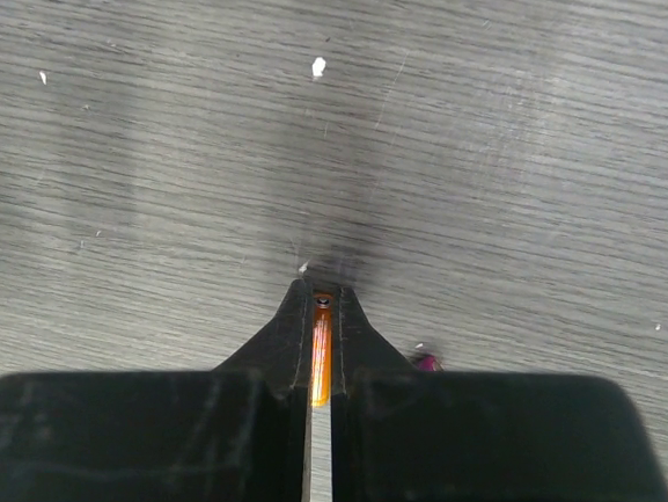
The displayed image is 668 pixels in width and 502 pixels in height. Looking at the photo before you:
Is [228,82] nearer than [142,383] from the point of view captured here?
No

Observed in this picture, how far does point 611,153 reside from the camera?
4.81 inches

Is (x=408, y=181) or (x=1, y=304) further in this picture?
(x=1, y=304)

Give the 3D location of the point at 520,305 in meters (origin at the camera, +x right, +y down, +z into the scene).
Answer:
(0.060, 0.018, 0.147)

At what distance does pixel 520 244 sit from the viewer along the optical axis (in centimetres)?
13.7

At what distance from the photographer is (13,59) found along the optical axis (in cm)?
12.7

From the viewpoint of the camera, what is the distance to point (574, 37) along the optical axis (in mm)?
110

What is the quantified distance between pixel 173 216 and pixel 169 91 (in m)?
0.039

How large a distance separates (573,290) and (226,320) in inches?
4.59

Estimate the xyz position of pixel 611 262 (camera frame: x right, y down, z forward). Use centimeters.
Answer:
(8.4, 0.4, 13.7)

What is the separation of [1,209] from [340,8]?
0.424 ft

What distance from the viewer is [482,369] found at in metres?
0.161

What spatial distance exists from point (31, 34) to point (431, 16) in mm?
109

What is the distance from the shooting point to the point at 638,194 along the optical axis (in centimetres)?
12.6

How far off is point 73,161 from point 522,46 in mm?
134

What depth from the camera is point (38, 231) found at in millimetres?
153

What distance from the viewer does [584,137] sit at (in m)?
0.121

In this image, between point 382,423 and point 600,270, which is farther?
point 600,270

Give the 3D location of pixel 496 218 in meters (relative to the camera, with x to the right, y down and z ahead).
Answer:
(0.048, -0.010, 0.134)

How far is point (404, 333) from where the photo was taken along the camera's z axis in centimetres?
15.7

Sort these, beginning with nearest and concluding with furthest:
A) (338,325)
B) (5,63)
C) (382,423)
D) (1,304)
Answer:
(382,423) → (338,325) → (5,63) → (1,304)

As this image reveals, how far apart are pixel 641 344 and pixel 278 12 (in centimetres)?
15.2

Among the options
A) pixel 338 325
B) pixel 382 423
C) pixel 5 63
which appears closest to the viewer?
pixel 382 423
